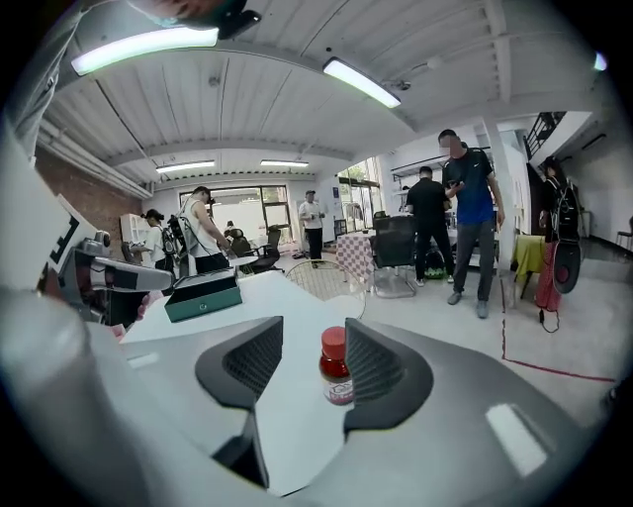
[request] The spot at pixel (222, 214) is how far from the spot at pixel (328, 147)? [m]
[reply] Best guess: 3.68 m.
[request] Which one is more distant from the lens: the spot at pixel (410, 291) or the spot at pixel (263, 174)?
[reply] The spot at pixel (263, 174) is farther.
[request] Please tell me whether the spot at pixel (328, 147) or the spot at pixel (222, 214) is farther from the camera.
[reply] The farther one is the spot at pixel (222, 214).
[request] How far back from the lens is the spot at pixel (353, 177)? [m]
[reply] Close to 5.24 m.
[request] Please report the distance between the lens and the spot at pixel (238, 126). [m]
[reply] About 2.00 m from the camera.
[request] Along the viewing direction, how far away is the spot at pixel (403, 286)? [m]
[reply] Roughly 1.89 m.
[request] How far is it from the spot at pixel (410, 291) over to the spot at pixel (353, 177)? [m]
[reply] Just about 4.78 m.
